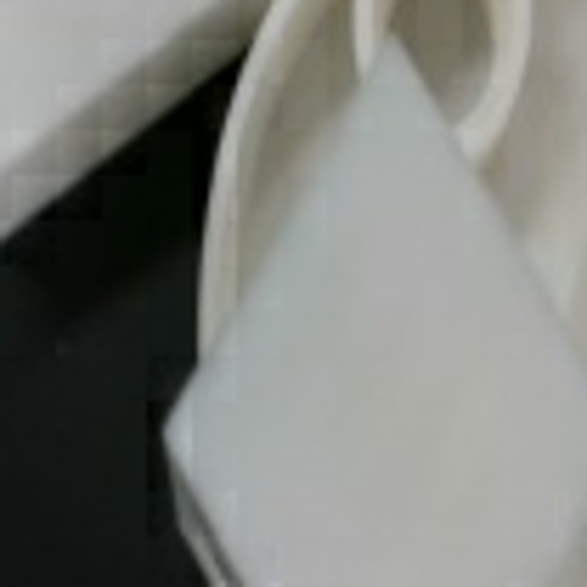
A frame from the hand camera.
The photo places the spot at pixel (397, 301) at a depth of 9.3 centimetres.
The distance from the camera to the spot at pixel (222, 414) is 9.5 centimetres.
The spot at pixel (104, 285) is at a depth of 20.4 centimetres.
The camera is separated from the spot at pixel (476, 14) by 18.9 centimetres.
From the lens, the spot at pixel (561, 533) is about 9.1 centimetres away.
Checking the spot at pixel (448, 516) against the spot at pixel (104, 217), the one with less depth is the spot at pixel (448, 516).
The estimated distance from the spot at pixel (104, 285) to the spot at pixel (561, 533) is 13.4 centimetres.
